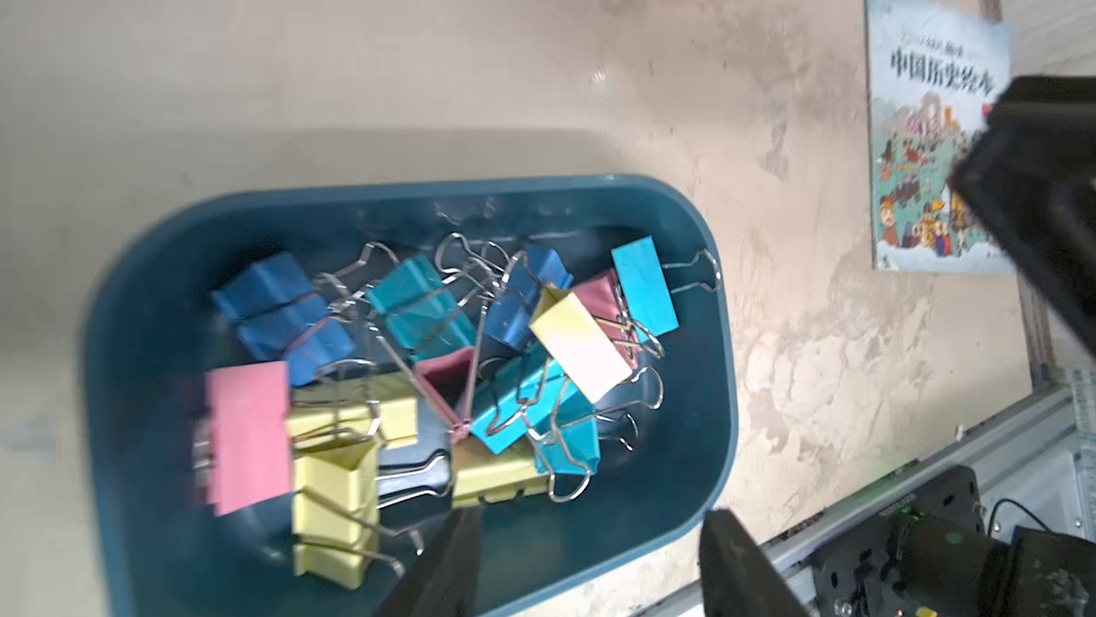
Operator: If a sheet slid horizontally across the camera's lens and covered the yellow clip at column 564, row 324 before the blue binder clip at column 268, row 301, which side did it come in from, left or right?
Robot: Right
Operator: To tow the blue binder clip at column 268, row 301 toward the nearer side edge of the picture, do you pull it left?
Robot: Yes
